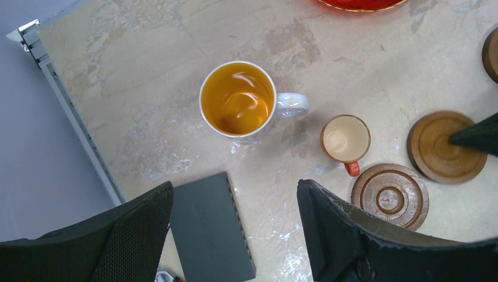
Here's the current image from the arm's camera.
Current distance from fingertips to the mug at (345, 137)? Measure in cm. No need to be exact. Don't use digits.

Twenty-three centimetres

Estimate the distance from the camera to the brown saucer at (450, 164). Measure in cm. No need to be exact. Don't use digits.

Thirty-seven centimetres

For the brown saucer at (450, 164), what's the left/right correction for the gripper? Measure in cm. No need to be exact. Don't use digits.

Thirty centimetres right

